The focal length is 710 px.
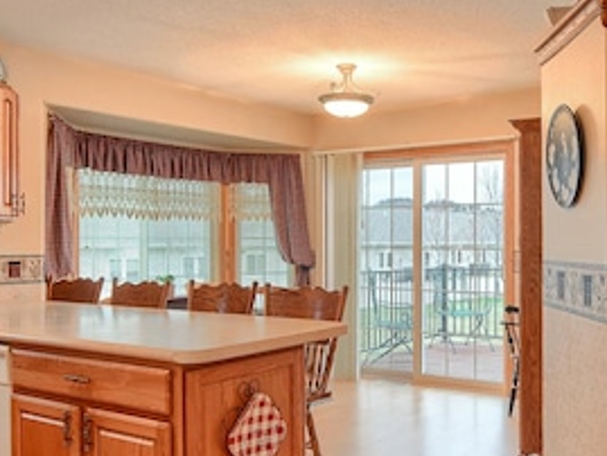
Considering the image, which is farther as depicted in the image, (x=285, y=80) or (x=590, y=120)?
(x=285, y=80)

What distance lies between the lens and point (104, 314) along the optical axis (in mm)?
3455

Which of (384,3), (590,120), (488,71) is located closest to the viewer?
(590,120)

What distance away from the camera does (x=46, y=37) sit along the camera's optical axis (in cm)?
447

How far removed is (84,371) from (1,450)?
66cm

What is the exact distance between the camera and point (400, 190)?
6.34 metres

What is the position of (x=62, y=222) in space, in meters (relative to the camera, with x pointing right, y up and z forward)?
(-1.63, 0.02, 5.27)

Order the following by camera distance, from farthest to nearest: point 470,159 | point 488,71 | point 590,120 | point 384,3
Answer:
1. point 470,159
2. point 488,71
3. point 384,3
4. point 590,120

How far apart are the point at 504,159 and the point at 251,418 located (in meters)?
3.91

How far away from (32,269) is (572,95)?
3569mm

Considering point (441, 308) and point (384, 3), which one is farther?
point (441, 308)

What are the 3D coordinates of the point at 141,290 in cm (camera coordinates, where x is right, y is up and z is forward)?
(-88, -36, 414)

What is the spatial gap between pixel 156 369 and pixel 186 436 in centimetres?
23

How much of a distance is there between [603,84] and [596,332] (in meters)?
0.75

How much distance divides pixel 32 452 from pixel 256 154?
4.21 meters

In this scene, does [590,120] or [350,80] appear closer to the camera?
[590,120]

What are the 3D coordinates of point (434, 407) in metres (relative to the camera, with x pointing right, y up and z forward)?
(0.99, -1.35, 5.19)

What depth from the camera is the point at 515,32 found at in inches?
157

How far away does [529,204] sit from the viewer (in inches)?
139

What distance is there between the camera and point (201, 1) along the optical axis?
3721mm

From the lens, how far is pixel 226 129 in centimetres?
588

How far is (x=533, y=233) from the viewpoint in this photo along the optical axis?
11.6 feet

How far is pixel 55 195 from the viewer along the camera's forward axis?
5226 millimetres
